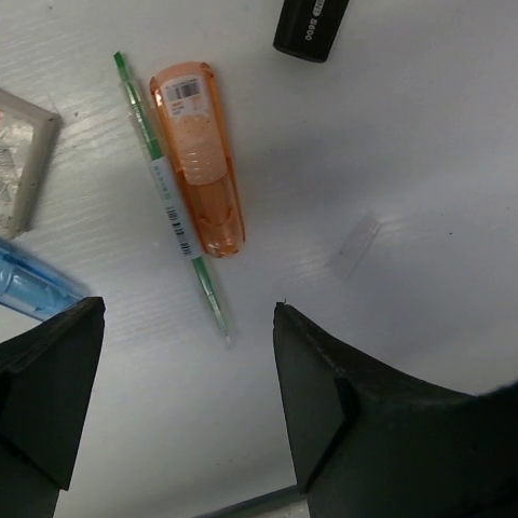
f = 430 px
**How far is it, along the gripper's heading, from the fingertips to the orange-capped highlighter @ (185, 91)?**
approximately 3.1 inches

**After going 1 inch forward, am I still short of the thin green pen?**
yes

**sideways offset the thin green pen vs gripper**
left: 0.5 inches

